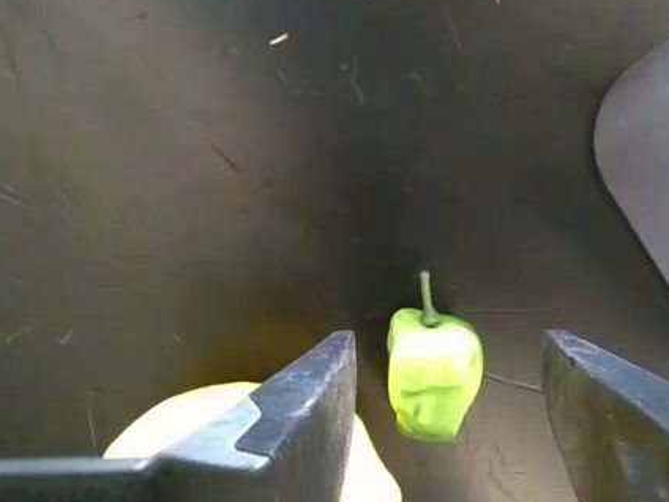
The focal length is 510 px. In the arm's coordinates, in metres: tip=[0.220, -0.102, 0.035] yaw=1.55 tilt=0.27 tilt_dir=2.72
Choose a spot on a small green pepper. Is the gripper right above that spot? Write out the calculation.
Small green pepper: pixel (433, 373)
Going straight down, the gripper lands at: (439, 325)
Error right in the picture ~ -0.003 m
Error up in the picture ~ -0.011 m
Picture right, in the arm's axes = (cos(yaw), sin(yaw)) = (cos(1.55), sin(1.55)) = (0.021, 1.000)
Picture up, in the arm's axes = (-sin(yaw), cos(yaw)) = (-1.000, 0.021)
Move = error right * picture right + error up * picture up = -0.003 * (0.021, 1.000) + (-0.011) * (-1.000, 0.021) = (0.011, -0.003) m
Goal = tip + move = (0.220, -0.102) + (0.011, -0.003) = (0.231, -0.105) m
Distance to move = sqrt(0.011**2 + (-0.003)**2) = 0.011 m
Lined up (within 0.02 m)? 0.011 < 0.02, so yes
